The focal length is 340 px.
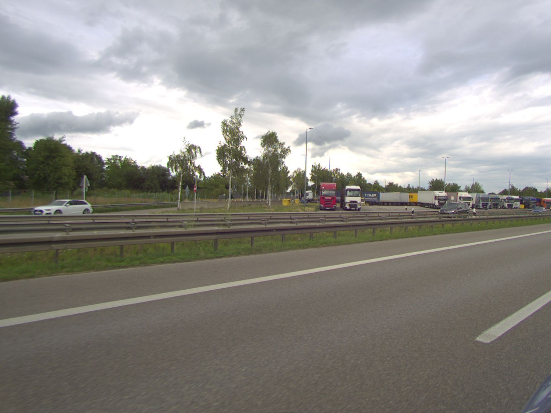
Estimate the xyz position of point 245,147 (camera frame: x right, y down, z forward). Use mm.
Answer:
(-3347, -6396, 38579)

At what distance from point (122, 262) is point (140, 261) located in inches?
15.9

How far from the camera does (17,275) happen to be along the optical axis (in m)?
6.74

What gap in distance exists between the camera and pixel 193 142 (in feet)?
112

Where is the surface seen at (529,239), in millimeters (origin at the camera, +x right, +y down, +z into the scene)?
(10917, 1362, 14328)

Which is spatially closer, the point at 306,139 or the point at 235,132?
the point at 235,132

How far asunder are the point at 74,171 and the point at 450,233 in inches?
1884

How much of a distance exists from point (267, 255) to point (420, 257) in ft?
14.0

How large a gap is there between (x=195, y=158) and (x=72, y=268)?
2901 centimetres

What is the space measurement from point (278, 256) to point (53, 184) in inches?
1518

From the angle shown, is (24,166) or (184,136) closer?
(184,136)

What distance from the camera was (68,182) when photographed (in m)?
39.9

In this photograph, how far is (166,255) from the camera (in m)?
9.05

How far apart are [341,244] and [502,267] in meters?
5.29

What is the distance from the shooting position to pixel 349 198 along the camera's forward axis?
52012 mm

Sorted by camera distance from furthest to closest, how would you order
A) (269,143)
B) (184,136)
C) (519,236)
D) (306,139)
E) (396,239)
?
(306,139)
(269,143)
(184,136)
(519,236)
(396,239)

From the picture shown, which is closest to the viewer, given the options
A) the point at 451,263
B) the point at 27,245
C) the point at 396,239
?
the point at 27,245

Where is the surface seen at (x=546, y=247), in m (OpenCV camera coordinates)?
(9.44, 1.38, 11.57)

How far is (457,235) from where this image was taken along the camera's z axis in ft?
50.9

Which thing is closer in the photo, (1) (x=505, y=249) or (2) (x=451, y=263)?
(2) (x=451, y=263)

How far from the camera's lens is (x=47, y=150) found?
131 ft

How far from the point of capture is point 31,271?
23.0 feet

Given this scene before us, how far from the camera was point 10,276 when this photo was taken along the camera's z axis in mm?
6687
